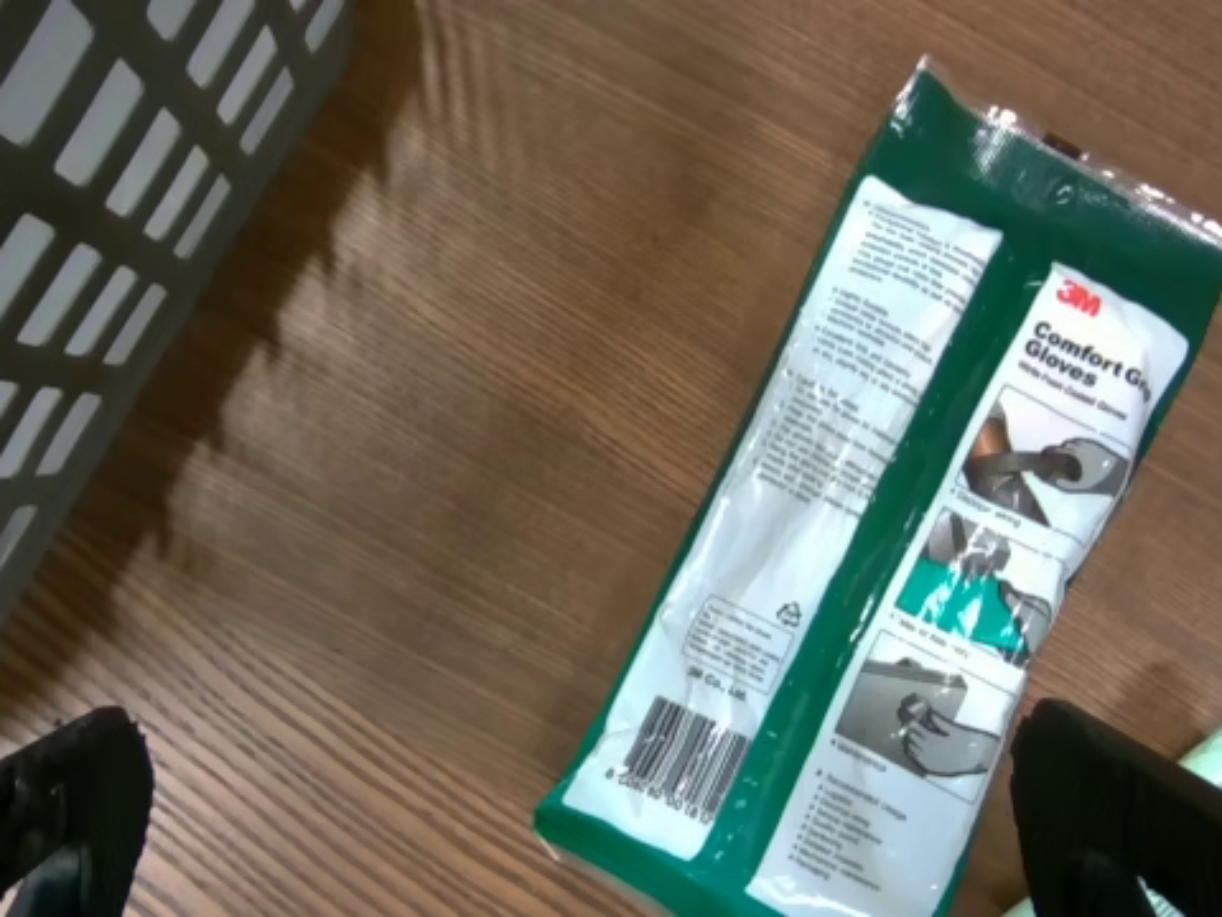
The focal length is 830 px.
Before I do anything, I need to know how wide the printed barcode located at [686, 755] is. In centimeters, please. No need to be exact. roughly 3 centimeters
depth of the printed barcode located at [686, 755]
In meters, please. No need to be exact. roughly 0.27 meters
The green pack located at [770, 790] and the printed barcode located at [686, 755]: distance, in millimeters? roughly 31 millimeters
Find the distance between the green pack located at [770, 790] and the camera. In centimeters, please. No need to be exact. roughly 27 centimeters
